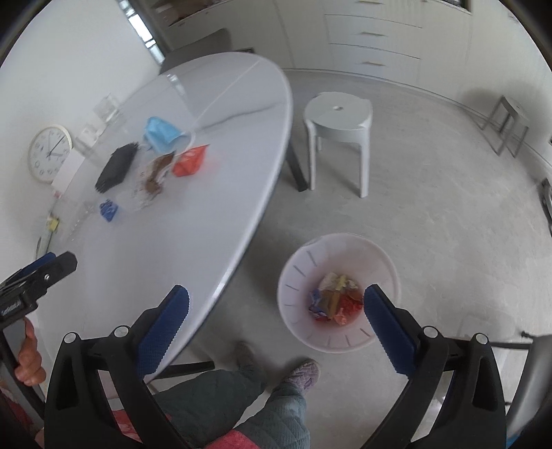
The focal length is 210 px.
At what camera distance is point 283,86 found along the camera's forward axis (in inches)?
14.02

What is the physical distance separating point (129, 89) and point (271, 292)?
1.27m

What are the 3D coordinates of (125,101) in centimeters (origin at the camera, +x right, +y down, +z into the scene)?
(-74.7, -63.0, 72.4)

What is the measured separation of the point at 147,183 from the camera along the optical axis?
279 millimetres

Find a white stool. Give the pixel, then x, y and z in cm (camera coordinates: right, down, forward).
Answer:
(339, 119), at (24.3, -41.1, 70.9)

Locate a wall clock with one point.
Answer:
[51, 152]

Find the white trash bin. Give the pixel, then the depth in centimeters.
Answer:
(300, 272), 50.3 centimeters

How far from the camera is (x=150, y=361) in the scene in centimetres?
6.1

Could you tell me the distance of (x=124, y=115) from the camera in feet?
1.99

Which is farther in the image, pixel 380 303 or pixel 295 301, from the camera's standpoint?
pixel 295 301

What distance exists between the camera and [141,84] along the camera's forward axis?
2.549ft

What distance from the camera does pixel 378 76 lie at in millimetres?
1349

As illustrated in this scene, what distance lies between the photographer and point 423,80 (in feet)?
3.70

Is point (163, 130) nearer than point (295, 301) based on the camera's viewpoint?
Yes

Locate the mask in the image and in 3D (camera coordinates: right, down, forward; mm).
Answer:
(162,132), at (-219, -185, 341)

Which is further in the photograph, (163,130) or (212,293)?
(163,130)

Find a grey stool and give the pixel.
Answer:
[508,117]

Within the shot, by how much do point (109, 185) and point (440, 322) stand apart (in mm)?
1287

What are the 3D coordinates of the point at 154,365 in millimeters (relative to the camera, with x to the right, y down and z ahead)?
(-49, 56, 63)

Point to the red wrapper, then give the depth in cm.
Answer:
(189, 161), 28.6 cm

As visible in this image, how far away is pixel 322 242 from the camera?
1.513 ft

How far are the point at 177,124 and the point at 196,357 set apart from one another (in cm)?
104.7

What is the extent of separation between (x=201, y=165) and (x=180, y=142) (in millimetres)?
108
